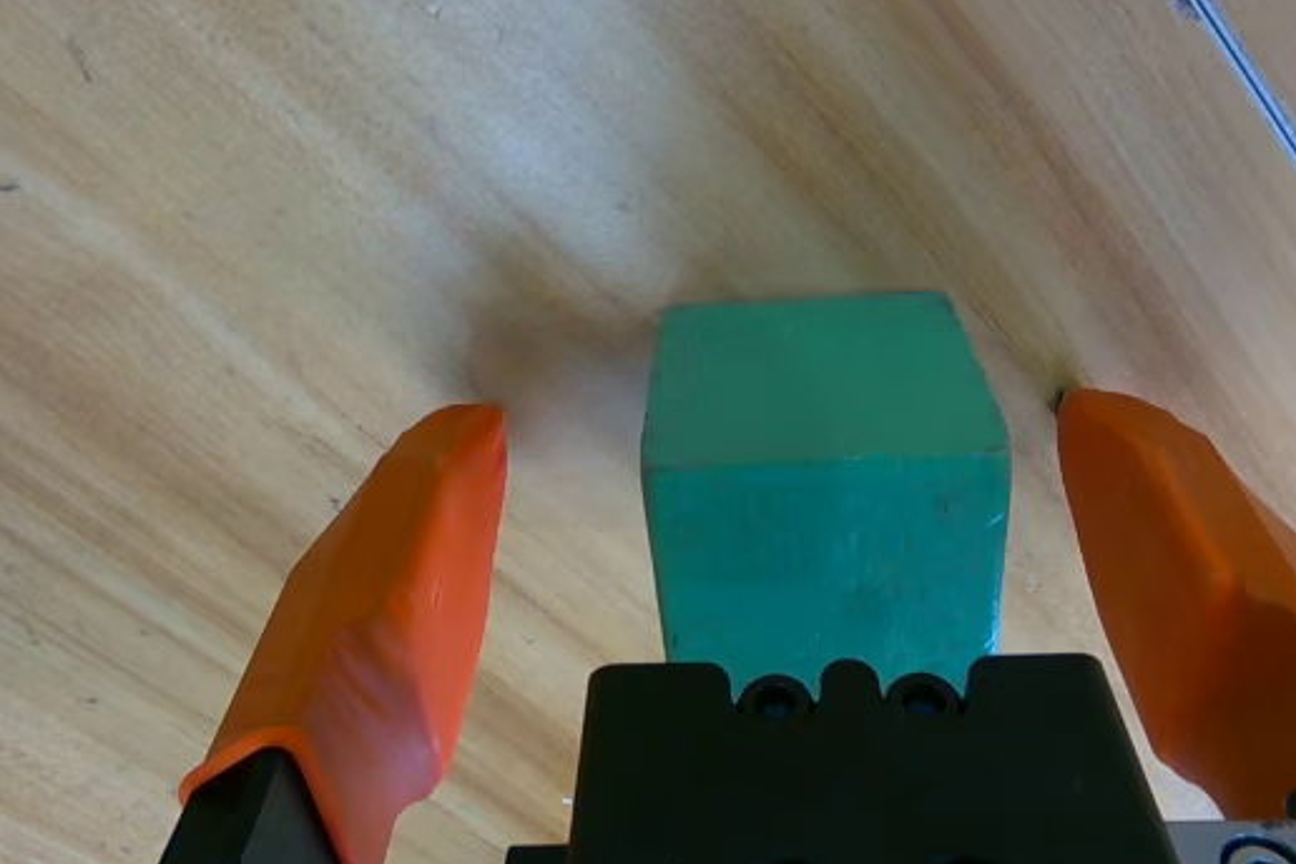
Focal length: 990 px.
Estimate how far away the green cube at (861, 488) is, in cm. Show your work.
Physical size ≈ 3.8 cm
Opposite edges: (647, 499), (1010, 482)
Apparent size = √((1010 − 647)² + (499 − 482)²) = 363 px
Distance from the camera = focal length × physical size / apparent size = 990 × 3.8 / 363 = 10.4 cm
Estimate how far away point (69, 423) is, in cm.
15.3
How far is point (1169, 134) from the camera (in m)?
0.127
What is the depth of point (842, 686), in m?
0.082
